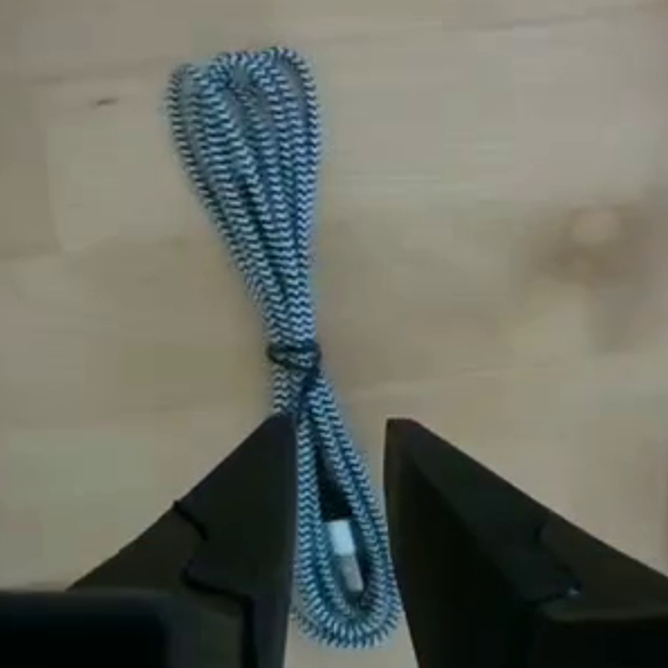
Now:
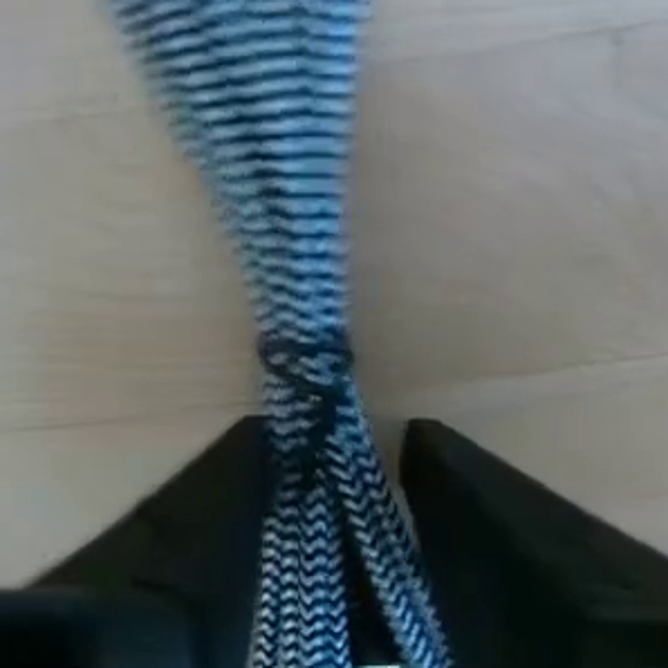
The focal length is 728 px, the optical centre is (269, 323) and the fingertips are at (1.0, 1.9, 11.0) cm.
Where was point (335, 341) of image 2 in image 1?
[312, 346]
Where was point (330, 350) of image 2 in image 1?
[310, 350]
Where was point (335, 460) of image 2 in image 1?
[313, 407]
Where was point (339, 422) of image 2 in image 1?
[316, 386]
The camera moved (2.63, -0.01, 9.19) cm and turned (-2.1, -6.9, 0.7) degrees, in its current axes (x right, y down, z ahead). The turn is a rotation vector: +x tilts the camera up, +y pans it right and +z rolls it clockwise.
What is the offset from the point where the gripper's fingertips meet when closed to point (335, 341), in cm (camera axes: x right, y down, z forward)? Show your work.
In image 1: (312, 346)
Lens distortion: small
Corrected for the turn = (312, 346) rotated by (2.1, 6.9, -0.7) degrees = (401, 318)
Parallax in x = 401 − 335 = 66 px
Pixels from centre = 401 − 269 = 132 px
Depth = (focal length × move right − pixels from centre × move ahead) ÷ parallax = (728 × 2.63 − 132 × 9.19) ÷ 66 = (1914.64 − 1213.08) ÷ 66 = 701.56 ÷ 66 = 10.6 cm
Right of the camera = (x − centre x) × depth ÷ focal length = (335 − 269) × 10.6 ÷ 728 = 1.0 cm
Down from the camera = (y − centre y) × depth ÷ focal length = (341 − 323) × 10.6 ÷ 728 = 0.3 cm
Offset = (right, down, depth) − fingertips = (1.0, 0.3, 10.6) − (1.0, 1.9, 11.0) = (0.0, -1.6, -0.4) cm
Between the fingers? maybe
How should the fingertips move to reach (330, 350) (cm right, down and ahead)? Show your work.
In image 1: (310, 350)
Lens distortion: small
Corrected for the turn = (310, 350) rotated by (2.1, 6.9, -0.7) degrees = (399, 322)
Parallax in x = 399 − 330 = 69 px
Pixels from centre = 399 − 269 = 130 px
Depth = (focal length × move right − pixels from centre × move ahead) ÷ parallax = (728 × 2.63 − 130 × 9.19) ÷ 69 = (1914.64 − 1194.7) ÷ 69 = 719.94 ÷ 69 = 10.4 cm
Right of the camera = (x − centre x) × depth ÷ focal length = (330 − 269) × 10.4 ÷ 728 = 0.9 cm
Down from the camera = (y − centre y) × depth ÷ focal length = (350 − 323) × 10.4 ÷ 728 = 0.4 cm
Offset = (right, down, depth) − fingertips = (0.9, 0.4, 10.4) − (1.0, 1.9, 11.0) = (-0.1, -1.5, -0.6) cm
Between the fingers? maybe
